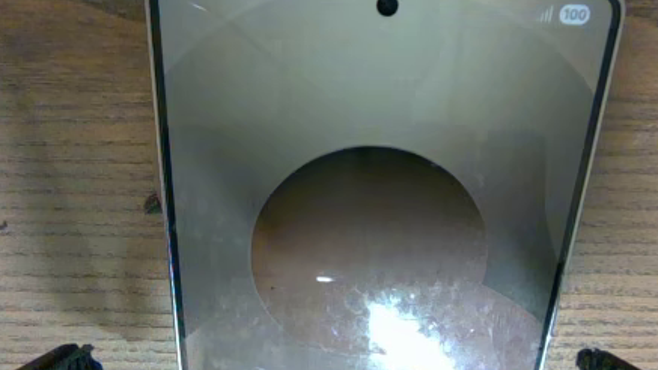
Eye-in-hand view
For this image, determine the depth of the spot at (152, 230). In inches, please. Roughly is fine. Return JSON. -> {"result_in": 4}
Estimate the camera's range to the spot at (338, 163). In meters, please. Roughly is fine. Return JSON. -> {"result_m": 0.10}
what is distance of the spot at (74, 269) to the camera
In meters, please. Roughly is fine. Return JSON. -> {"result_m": 0.10}
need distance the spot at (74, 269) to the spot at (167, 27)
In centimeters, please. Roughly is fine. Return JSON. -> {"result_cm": 5}
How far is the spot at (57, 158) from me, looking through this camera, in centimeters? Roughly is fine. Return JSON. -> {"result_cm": 10}
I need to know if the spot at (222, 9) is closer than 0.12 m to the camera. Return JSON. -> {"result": true}
